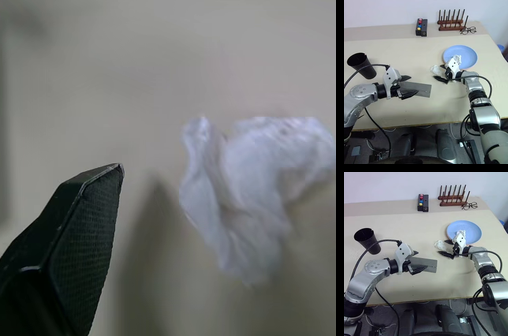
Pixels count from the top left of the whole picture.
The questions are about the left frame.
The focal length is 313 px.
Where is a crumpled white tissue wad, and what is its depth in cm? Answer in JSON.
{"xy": [256, 187], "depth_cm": 10.2}
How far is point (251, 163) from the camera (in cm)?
10.5
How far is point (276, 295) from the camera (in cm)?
9.6
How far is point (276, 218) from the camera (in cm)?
10.5
